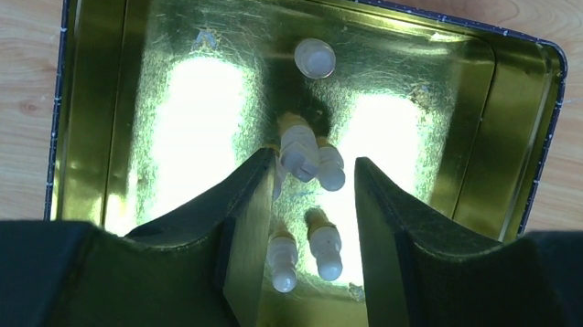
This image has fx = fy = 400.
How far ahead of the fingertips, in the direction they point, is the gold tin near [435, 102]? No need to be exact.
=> Around 44 millimeters
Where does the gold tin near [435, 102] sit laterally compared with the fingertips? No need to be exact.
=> 58 millimeters to the right
